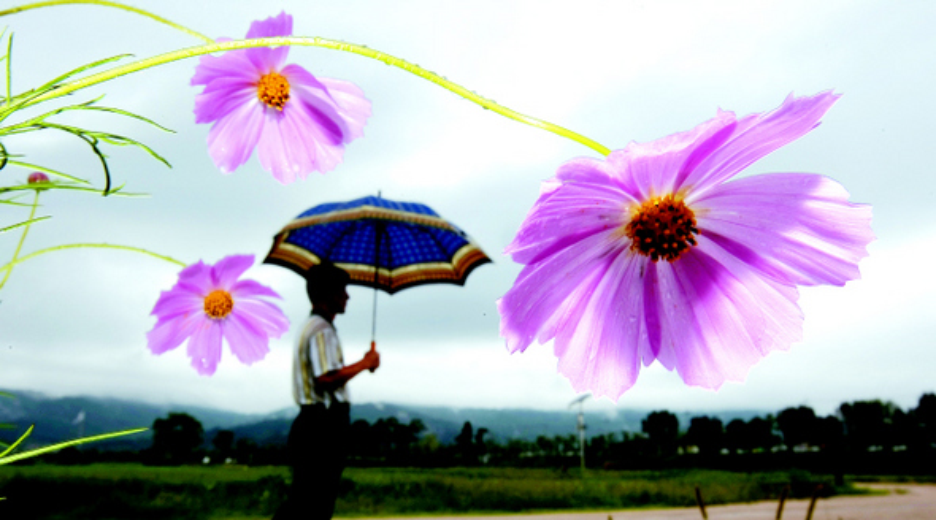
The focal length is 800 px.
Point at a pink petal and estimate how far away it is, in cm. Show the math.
Pixel: (789, 227)
Opposite edges: (690, 203), (866, 244)
Apparent size = √((866 − 690)² + (244 − 203)²) = 181 px
True size ≈ 3.6 cm
Distance = focal length × true size / apparent size = 800 × 3.6 / 181 = 15.9 cm
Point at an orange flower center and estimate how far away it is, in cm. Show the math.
Pixel: (662, 229)
Opposite edges: (627, 237), (694, 221)
Apparent size = √((694 − 627)² + (237 − 221)²) = 69 px
True size ≈ 1.5 cm
Distance = focal length × true size / apparent size = 800 × 1.5 / 69 = 17.4 cm
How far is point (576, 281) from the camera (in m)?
0.173
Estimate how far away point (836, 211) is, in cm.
15.8
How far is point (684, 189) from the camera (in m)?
0.177
